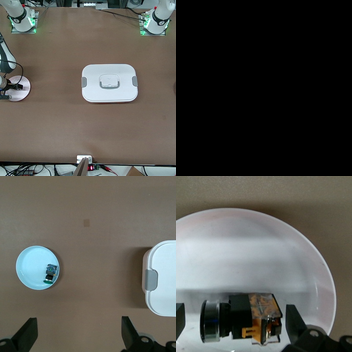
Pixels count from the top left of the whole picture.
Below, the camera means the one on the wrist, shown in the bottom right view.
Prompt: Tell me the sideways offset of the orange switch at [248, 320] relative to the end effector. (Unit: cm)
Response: right by 1.1 cm

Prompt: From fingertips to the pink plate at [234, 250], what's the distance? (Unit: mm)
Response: 56 mm

